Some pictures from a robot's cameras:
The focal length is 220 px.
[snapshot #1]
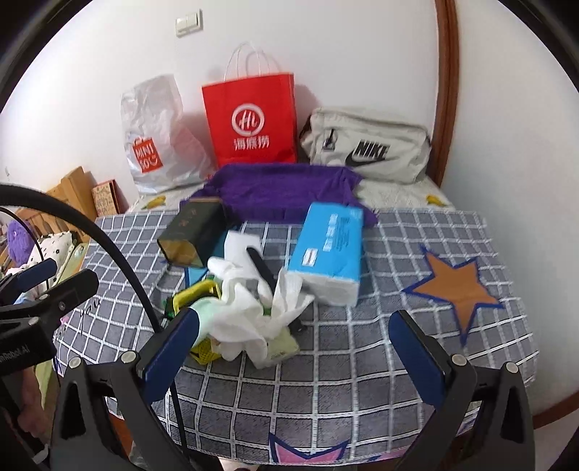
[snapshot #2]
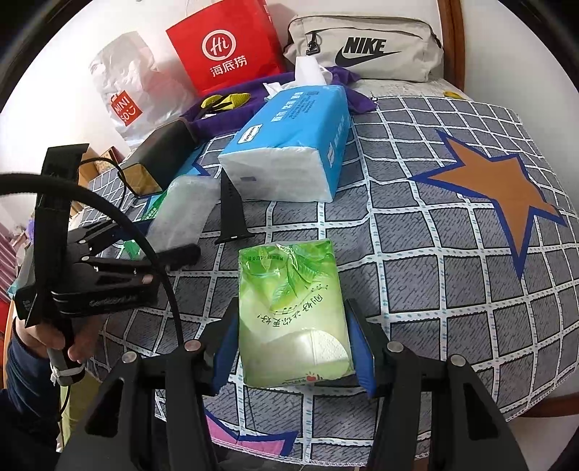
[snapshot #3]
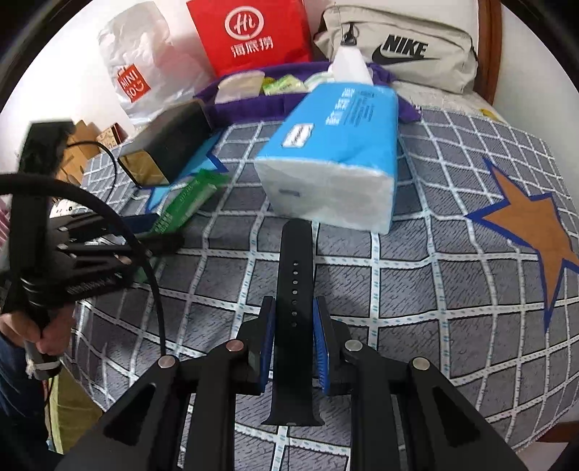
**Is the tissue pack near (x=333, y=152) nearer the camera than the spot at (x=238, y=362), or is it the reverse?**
That's the spot at (x=238, y=362).

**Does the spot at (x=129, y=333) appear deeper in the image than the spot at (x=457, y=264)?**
yes

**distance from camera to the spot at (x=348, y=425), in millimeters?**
It's about 87mm away.

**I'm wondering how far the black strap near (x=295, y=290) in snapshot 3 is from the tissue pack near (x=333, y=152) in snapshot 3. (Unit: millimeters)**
roughly 81mm

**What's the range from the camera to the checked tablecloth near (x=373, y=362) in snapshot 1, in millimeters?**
It's 213mm away.

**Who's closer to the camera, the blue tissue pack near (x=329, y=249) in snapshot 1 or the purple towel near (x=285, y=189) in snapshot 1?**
The blue tissue pack sits closer.

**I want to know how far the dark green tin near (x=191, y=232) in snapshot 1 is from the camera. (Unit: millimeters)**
Somewhere near 320mm.

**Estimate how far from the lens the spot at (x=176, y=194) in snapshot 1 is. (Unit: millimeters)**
Around 544mm.

